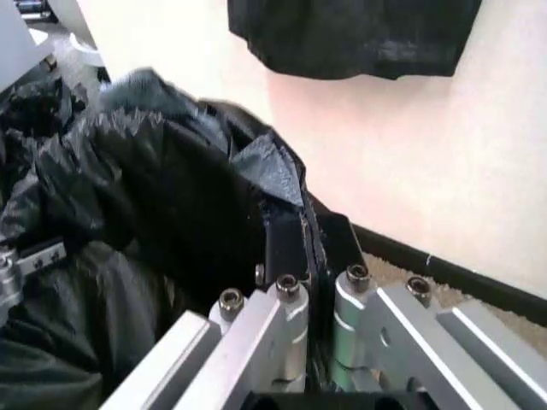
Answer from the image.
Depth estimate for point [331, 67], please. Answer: 32.2 centimeters
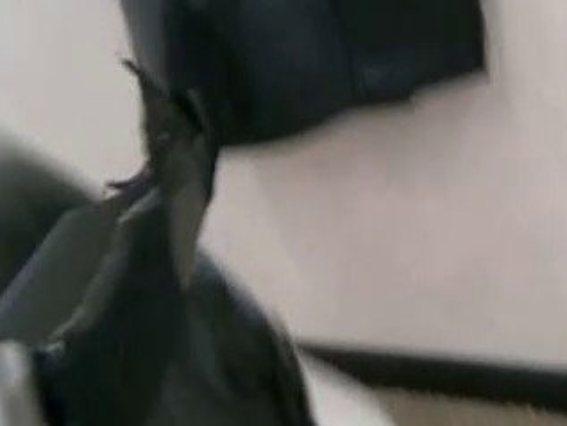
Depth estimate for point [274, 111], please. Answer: 43.0 centimeters
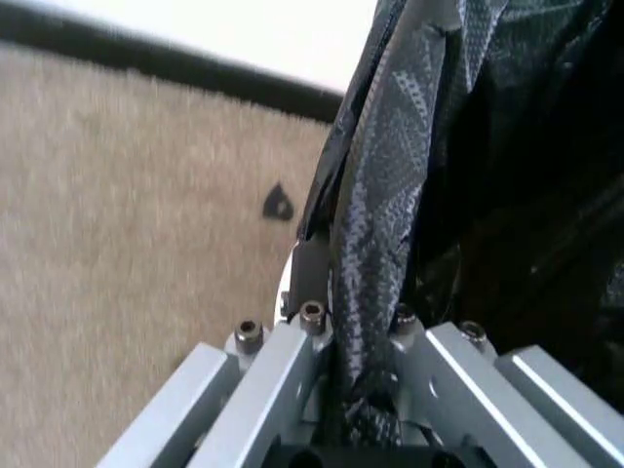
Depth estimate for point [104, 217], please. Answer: 37.4 centimeters
